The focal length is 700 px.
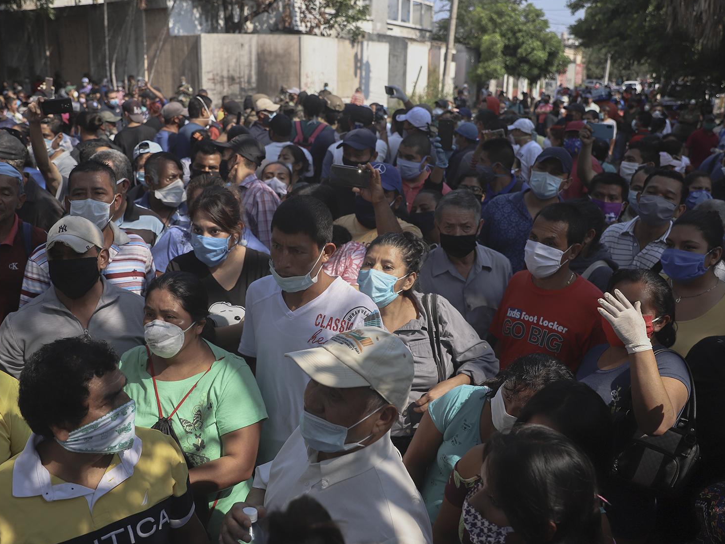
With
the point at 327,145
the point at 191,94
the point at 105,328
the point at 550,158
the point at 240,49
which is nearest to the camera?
the point at 105,328

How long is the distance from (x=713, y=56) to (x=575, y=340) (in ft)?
49.9

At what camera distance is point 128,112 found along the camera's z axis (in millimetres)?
9914

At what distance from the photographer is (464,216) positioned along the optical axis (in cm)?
424

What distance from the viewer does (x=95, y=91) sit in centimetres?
1980

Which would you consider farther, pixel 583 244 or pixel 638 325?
pixel 583 244

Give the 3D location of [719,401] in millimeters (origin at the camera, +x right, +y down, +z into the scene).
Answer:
(1592, 579, 3279)

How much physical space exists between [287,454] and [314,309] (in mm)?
853

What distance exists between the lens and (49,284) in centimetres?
351

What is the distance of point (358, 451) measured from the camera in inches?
85.4

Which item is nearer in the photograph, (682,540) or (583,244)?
(682,540)

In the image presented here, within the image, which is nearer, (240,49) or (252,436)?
(252,436)

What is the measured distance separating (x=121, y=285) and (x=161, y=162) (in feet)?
6.08

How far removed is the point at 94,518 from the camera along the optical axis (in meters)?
2.08

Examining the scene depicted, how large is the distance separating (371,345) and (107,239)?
2.26 m

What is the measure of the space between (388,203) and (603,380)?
1853 mm

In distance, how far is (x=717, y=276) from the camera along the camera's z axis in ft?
13.6

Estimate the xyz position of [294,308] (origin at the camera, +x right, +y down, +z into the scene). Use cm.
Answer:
(-31, 17, 316)

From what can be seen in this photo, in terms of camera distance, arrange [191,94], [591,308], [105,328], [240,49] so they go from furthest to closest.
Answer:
[240,49]
[191,94]
[591,308]
[105,328]

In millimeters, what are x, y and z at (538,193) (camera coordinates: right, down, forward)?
(1386, -621, 5631)

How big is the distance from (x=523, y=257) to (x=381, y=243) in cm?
176

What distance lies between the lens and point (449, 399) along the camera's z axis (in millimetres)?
2898

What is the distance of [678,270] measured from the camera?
403 centimetres
